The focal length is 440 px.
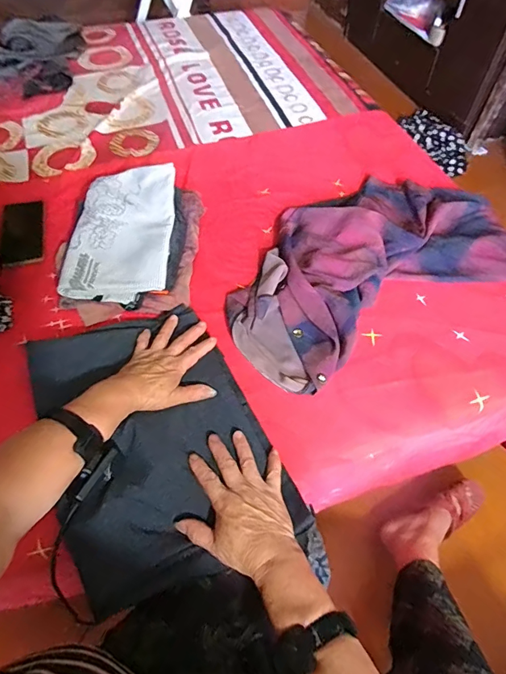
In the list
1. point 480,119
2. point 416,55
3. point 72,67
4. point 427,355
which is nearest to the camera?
point 427,355

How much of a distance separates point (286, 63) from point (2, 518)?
1360 millimetres

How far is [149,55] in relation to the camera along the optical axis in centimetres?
126.8

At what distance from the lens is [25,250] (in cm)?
81.4

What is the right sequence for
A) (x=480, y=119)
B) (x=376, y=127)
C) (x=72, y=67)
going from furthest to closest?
(x=480, y=119) → (x=72, y=67) → (x=376, y=127)

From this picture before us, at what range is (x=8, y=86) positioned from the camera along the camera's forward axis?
45.53 inches

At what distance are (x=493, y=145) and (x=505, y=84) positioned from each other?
9.76 inches

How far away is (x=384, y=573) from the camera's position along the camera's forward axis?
97.1 cm

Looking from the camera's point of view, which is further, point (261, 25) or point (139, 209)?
point (261, 25)

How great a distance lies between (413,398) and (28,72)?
130.0 cm

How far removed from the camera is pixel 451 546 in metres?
1.019

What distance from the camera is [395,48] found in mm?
2365

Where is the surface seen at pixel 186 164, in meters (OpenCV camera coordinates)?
(-0.147, -0.381, 0.966)

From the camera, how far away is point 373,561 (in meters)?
0.998

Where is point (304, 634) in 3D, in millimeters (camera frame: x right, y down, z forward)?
(48, 275, 404)

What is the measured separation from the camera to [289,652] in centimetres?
40.4

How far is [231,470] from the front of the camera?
533 mm

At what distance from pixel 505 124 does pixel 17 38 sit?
73.96 inches

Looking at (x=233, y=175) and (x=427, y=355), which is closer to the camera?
(x=427, y=355)

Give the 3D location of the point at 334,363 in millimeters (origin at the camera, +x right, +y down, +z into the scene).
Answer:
(119, 39, 642)

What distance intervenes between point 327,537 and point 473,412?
0.588 metres

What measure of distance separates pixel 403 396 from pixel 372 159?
0.590 m

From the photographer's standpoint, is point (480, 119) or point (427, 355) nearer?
point (427, 355)
